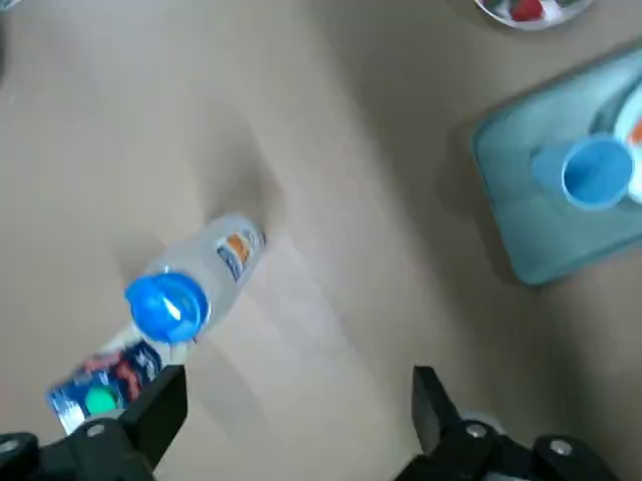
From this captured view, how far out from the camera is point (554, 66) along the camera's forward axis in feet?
1.661

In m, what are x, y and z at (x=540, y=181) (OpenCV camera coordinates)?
(0.288, -0.085, 0.512)

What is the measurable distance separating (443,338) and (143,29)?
61.0 cm

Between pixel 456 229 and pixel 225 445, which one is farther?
pixel 225 445

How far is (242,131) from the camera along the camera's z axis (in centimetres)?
53.7

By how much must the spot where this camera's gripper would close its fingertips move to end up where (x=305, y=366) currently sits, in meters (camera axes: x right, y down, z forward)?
(-0.019, 0.141, 0.464)

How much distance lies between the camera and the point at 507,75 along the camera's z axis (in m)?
0.511

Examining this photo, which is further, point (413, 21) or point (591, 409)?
point (591, 409)

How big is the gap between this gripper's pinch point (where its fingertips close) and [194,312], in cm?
20.3

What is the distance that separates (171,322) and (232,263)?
10.0cm

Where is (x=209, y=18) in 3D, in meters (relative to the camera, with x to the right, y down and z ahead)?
(-0.148, -0.297, 0.504)

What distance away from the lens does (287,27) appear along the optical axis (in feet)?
1.654

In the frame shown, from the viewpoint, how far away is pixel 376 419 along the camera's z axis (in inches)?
25.20

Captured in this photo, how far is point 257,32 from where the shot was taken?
0.506 m

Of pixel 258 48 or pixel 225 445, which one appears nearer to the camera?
pixel 258 48

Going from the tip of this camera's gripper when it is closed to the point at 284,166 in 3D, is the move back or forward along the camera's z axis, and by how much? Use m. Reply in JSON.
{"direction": "forward", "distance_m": 0.391}

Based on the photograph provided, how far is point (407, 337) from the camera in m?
0.604

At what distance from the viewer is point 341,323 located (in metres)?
0.601

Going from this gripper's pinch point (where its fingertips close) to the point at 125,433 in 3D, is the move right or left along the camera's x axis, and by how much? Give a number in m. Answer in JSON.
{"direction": "left", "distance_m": 0.042}

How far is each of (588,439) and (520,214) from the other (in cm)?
40.9

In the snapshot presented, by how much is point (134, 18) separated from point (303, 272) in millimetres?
409

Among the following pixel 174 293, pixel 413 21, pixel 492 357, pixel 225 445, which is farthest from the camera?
pixel 225 445

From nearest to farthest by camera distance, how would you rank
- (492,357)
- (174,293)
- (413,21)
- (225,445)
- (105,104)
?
(174,293) < (413,21) < (105,104) < (492,357) < (225,445)

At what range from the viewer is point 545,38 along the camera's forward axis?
49.9 cm

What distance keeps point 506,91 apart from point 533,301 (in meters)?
0.307

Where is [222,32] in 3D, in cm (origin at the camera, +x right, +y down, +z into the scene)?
(-13.2, -28.1, 50.7)

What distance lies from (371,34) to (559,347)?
1.769 feet
